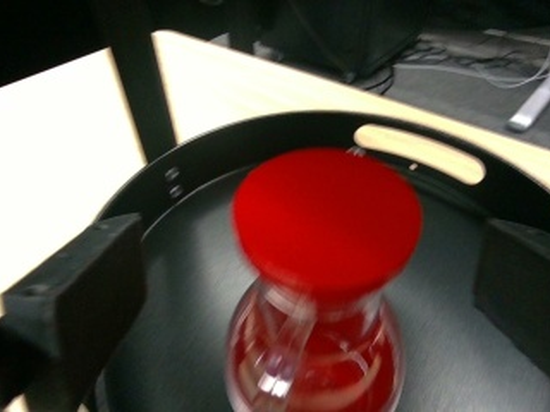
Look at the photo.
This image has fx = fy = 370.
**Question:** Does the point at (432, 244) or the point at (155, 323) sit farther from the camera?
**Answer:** point at (432, 244)

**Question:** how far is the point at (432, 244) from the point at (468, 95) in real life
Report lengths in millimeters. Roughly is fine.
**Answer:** 1611

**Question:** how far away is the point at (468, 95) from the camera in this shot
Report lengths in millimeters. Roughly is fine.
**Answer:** 1578

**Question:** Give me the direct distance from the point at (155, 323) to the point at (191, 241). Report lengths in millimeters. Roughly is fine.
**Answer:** 57

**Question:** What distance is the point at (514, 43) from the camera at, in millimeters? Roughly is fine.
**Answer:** 1750

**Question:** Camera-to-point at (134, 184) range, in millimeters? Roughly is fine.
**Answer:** 218

